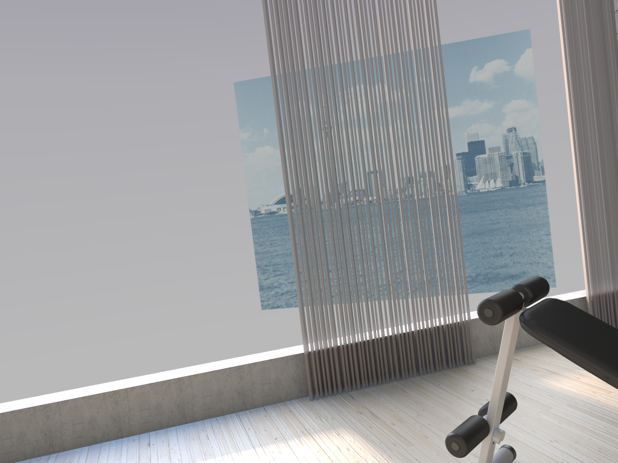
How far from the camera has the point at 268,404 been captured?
10.1 ft

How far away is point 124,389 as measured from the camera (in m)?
2.84

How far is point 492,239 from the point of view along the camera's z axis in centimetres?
3121

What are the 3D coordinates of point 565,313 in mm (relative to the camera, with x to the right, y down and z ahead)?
(824, 265, 1722)

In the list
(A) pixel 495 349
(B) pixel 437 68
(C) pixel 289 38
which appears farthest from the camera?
(A) pixel 495 349

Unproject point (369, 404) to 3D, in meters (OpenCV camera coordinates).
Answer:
(0.33, 0.94, 2.90)

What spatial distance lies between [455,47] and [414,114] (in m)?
4.39

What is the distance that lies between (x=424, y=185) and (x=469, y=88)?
30.1 m

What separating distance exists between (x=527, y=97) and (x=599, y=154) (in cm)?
2945

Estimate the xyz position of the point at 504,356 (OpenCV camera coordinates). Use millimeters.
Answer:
(659, 421, 1801)

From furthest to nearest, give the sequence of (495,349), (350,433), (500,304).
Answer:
(495,349) → (350,433) → (500,304)

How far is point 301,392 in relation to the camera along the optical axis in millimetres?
3122

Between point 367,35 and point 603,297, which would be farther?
point 603,297

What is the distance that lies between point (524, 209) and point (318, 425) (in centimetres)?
3071

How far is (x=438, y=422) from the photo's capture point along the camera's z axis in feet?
8.39

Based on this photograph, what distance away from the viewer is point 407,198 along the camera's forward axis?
32155mm

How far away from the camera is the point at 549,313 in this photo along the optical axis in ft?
5.55

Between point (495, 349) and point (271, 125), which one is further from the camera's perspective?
point (271, 125)

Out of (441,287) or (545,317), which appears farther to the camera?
(441,287)

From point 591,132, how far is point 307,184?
2054mm

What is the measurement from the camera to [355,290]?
124 inches

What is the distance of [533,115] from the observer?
30.3m

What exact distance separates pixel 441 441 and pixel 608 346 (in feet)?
3.34
